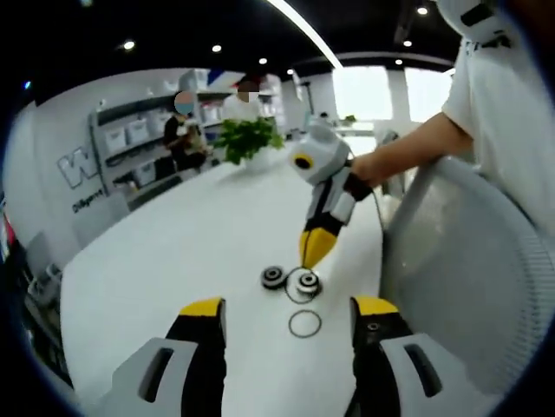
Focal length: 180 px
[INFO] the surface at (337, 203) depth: 20.3 centimeters
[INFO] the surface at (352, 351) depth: 16.5 centimeters
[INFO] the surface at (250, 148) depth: 85.1 centimeters
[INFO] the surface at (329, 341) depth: 18.5 centimeters
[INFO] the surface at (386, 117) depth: 357.7 centimeters
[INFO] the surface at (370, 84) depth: 338.2 centimeters
